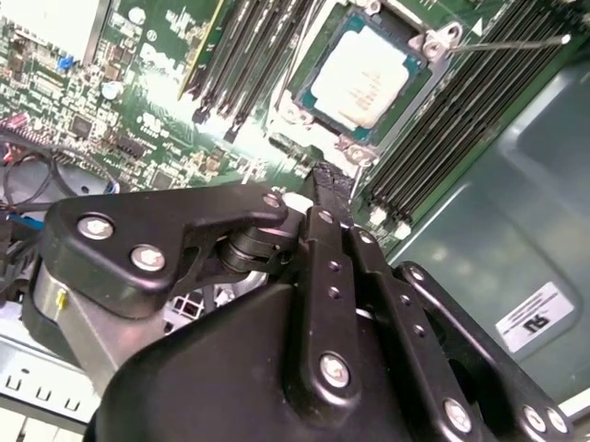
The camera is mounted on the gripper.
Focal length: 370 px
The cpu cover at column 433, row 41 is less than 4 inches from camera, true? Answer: No
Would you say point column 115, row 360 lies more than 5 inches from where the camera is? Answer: No
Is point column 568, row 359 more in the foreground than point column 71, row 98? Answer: Yes
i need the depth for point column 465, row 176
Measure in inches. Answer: 9.1 inches
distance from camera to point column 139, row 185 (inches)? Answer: 9.8 inches
